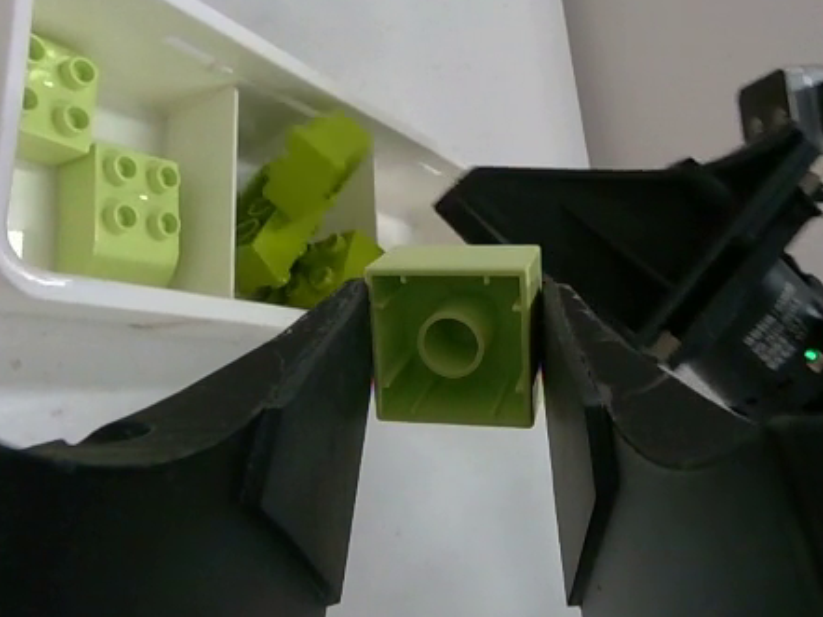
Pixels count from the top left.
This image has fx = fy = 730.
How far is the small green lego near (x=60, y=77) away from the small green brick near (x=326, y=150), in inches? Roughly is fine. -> About 4in, straight-line.
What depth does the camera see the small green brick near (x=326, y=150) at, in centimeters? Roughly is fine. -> Depth: 27cm.
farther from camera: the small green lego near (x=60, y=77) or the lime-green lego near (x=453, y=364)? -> The small green lego is more distant.
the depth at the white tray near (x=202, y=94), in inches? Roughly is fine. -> 10in from the camera.
